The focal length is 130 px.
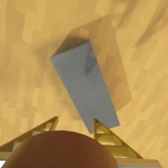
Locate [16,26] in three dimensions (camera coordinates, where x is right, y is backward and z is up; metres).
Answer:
(-0.078, -0.150, 0.066)

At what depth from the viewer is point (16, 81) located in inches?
7.15

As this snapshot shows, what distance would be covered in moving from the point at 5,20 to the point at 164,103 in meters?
0.24

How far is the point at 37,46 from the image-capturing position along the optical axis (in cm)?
16.0

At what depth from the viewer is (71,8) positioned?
0.14m

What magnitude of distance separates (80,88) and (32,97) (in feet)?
0.28

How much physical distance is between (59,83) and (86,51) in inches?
2.75

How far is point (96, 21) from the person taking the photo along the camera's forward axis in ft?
0.48

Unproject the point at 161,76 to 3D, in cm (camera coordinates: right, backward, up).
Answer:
(10.7, -17.5, 1.1)

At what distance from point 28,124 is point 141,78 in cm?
19.4

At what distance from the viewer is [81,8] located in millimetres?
140

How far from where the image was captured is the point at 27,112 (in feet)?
0.68

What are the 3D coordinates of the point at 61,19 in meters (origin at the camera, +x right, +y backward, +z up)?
(-0.026, -0.146, 0.073)

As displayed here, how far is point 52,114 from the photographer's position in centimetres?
20.8

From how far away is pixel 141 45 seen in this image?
15.7 cm

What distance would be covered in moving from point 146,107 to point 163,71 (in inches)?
2.40

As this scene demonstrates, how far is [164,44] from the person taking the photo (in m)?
0.16
